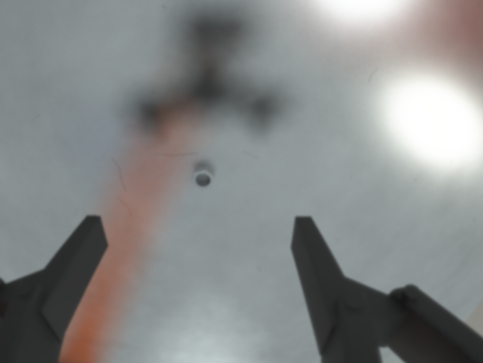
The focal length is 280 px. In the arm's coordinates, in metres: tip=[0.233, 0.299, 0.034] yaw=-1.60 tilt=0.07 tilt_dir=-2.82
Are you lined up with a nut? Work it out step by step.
Nut: pixel (203, 183)
Spot straight below the gripper: (202, 165)
Error right in the picture ≈ 0.000 m
Error up in the picture ≈ -0.009 m
Picture right, in the arm's axes = (cos(yaw), sin(yaw)) = (cos(-1.60), sin(-1.60)) = (-0.029, -1.000)
Picture up, in the arm's axes = (-sin(yaw), cos(yaw)) = (1.000, -0.029)
Move = error right · picture right + error up · picture up = 0.000 · (-0.029, -1.000) + (-0.009) · (1.000, -0.029) = (-0.009, 0.000) m
Target = tip + move = (0.233, 0.299) + (-0.009, 0.000) = (0.224, 0.299) m
Length of the move = √((-0.009)² + 0.000²) = 0.009 m
Lined up (within 0.02 m)? 0.009 < 0.02, so yes
